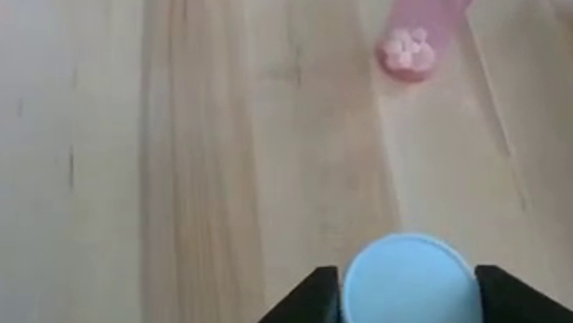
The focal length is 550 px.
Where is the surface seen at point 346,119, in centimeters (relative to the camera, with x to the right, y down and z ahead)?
(2.0, -1.4, 18.5)

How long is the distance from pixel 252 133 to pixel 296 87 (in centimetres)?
2.4

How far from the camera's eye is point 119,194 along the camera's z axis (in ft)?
0.532

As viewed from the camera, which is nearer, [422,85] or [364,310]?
[364,310]

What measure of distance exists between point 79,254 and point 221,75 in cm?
7.2

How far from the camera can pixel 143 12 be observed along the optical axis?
0.656ft

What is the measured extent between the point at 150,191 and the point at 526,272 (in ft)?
0.375

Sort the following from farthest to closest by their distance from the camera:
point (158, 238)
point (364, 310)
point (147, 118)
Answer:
point (147, 118) > point (158, 238) > point (364, 310)

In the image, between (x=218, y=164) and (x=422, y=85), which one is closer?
(x=218, y=164)

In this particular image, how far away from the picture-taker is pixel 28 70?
0.182m

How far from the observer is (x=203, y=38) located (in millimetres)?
197

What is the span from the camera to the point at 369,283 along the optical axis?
0.095 metres

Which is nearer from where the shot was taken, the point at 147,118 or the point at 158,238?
the point at 158,238

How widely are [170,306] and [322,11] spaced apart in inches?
4.78

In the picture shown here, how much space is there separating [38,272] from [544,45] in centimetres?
19.6

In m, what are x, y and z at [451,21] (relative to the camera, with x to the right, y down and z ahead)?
(0.053, -0.045, 0.176)

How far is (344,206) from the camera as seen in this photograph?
0.547 ft

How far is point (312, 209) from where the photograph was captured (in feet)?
0.542

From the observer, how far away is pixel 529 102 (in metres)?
0.199

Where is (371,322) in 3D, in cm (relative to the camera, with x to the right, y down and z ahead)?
(1.4, 2.7, 9.1)

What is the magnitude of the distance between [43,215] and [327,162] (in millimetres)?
80

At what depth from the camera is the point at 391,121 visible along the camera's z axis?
0.186 meters

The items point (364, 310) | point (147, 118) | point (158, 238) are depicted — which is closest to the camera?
point (364, 310)
